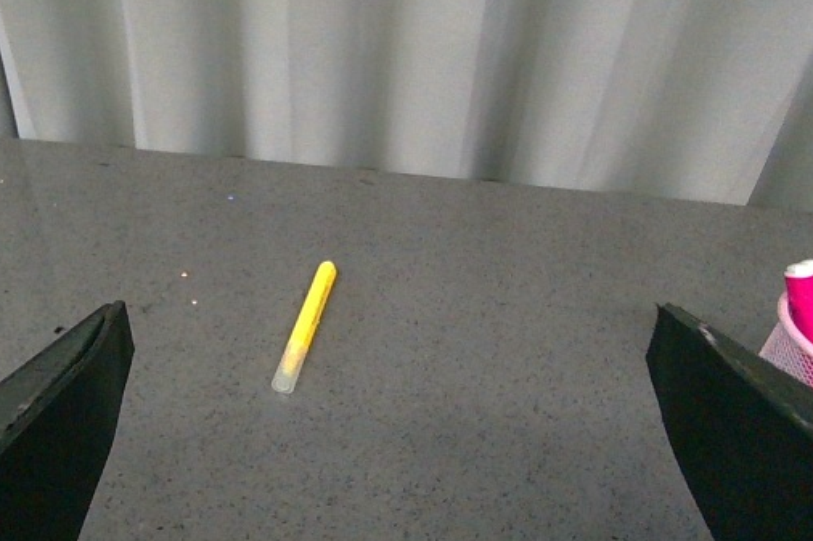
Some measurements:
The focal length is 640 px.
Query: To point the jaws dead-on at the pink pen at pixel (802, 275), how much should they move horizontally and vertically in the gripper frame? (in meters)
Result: right by 0.265 m, down by 0.153 m
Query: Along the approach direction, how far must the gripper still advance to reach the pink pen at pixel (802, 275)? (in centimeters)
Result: 21.5 cm
